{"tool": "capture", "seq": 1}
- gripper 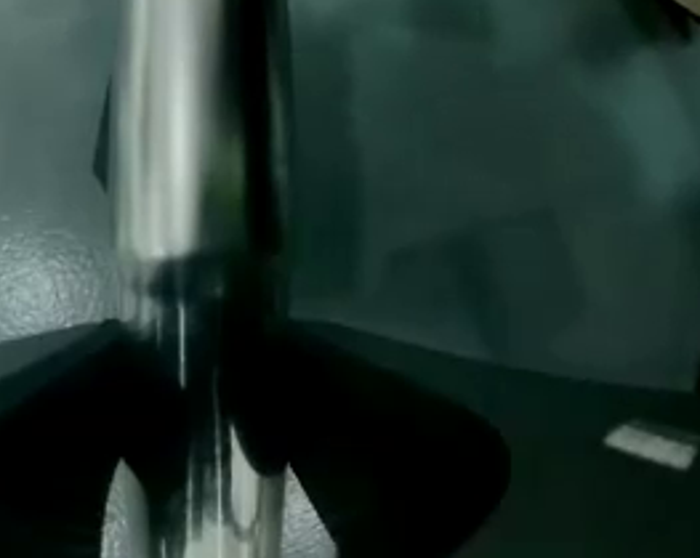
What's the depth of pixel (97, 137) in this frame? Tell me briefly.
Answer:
It's roughly 17.0 centimeters from the lens.
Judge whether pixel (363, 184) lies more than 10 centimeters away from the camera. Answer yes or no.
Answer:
Yes
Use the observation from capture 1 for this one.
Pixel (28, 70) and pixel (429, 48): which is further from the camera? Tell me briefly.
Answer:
Pixel (429, 48), I'd say.
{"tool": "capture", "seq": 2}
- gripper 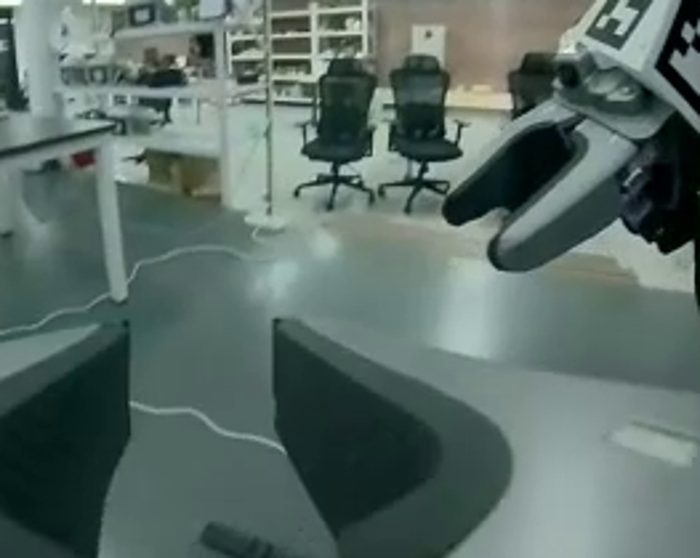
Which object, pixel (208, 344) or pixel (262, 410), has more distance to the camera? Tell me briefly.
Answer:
Pixel (208, 344) is further away.
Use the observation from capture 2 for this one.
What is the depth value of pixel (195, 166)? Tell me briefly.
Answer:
Approximately 264.5 centimeters.
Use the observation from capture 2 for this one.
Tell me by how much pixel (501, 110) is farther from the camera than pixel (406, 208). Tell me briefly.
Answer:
That's about 258.4 centimeters.
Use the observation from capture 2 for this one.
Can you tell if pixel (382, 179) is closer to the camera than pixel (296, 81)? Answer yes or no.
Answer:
Yes
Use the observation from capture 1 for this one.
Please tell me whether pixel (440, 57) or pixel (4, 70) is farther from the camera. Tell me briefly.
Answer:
Pixel (440, 57) is farther.
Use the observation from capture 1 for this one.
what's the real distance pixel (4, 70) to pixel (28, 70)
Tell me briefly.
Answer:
I get 1.7 centimeters.
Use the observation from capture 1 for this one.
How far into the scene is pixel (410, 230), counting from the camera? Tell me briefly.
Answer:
Maybe 22.6 centimeters.
